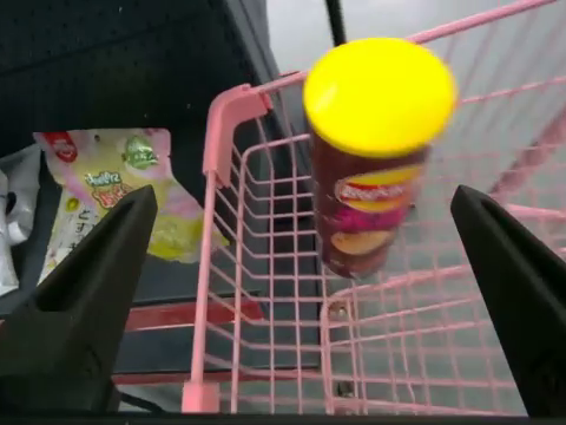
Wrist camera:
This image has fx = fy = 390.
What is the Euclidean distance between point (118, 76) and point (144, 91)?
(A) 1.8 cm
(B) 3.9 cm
B
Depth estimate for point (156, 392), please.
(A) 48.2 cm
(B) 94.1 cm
B
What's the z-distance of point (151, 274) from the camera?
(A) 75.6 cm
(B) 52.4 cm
B
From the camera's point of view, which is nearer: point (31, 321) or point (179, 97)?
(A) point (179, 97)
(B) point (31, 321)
B
